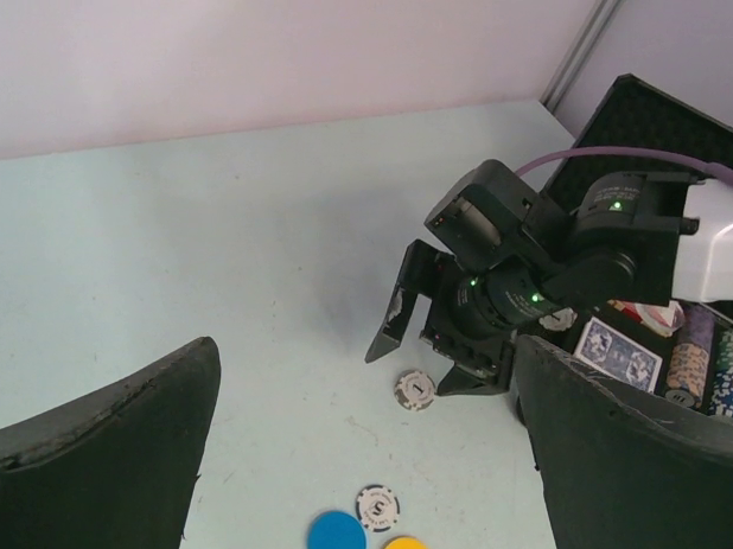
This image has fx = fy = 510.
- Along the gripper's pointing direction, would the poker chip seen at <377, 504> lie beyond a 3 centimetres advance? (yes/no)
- yes
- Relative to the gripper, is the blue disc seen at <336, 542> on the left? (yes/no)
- yes
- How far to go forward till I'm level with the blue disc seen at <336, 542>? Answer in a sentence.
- The axial distance from the jaws to the blue disc seen at <336, 542> is 0.025 metres.
